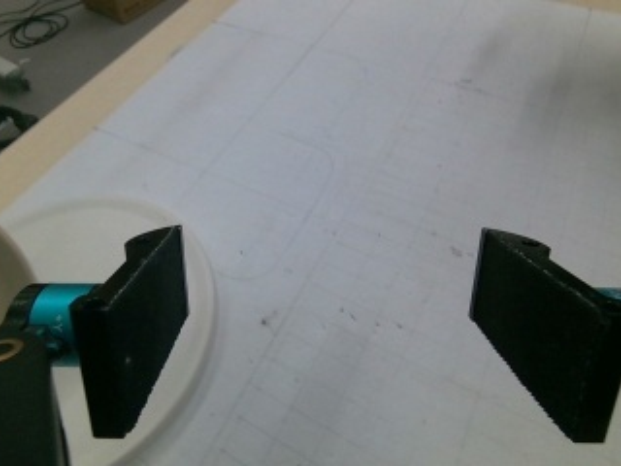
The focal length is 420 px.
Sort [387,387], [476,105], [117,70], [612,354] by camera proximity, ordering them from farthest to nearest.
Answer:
[117,70], [476,105], [387,387], [612,354]

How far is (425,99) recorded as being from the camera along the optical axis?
1.350 feet

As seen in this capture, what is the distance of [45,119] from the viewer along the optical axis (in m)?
0.417

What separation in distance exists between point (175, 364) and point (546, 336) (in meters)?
0.226

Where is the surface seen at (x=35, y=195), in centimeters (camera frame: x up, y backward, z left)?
(3.2, -34.6, 23.5)

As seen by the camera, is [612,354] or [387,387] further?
[387,387]

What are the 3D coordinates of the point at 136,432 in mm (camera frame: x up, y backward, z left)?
(-114, -235, 100)

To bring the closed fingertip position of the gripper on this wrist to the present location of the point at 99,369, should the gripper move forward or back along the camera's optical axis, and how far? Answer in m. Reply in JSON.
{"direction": "back", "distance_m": 0.045}

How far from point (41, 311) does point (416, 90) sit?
0.410 metres

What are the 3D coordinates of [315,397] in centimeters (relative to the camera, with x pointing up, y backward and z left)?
(-9.9, -25.5, -0.3)

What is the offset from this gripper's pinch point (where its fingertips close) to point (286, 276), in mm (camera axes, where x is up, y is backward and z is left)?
(-24, -188, 22)

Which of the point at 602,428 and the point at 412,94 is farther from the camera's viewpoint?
the point at 412,94

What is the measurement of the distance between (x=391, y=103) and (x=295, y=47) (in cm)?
13.6

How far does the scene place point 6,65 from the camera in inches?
55.15

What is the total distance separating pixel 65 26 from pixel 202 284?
187.3 centimetres

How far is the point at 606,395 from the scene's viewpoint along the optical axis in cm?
7.0

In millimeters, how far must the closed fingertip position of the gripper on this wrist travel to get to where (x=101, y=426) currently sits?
64

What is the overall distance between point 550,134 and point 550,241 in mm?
119

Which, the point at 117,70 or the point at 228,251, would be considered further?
the point at 117,70

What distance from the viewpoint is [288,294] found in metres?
0.294

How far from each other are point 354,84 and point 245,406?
1.047 ft

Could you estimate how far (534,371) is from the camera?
8.3 centimetres

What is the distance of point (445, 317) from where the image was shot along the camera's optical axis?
0.933 ft

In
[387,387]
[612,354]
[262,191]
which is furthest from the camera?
[262,191]

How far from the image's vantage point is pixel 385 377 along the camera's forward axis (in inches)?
10.32

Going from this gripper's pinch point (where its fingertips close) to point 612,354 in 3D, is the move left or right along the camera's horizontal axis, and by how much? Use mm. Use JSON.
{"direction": "right", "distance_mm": 44}

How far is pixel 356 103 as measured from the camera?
40.9 cm
